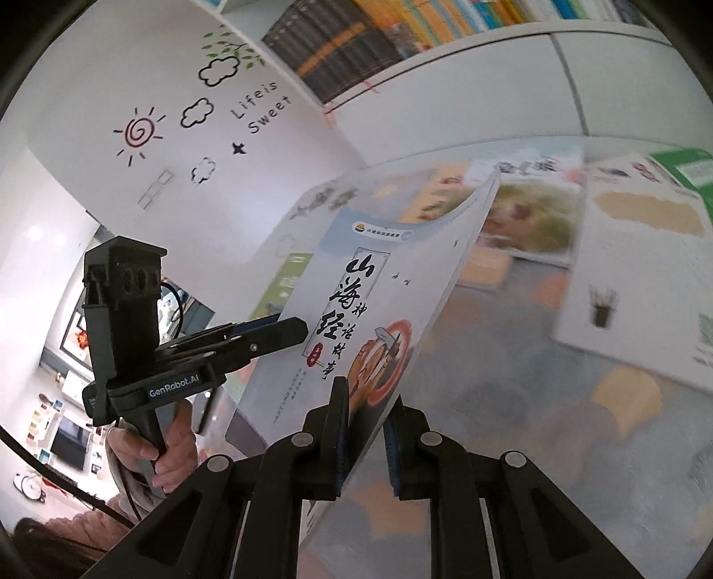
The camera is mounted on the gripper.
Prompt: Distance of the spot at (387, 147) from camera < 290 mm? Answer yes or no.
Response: No

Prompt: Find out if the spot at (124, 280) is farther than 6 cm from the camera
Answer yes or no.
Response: Yes

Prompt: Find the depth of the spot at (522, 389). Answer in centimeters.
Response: About 15.6 cm

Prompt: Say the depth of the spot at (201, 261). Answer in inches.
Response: About 52.7 in

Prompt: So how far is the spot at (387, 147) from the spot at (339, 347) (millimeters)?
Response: About 509 mm

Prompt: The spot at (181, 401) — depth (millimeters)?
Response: About 187 mm

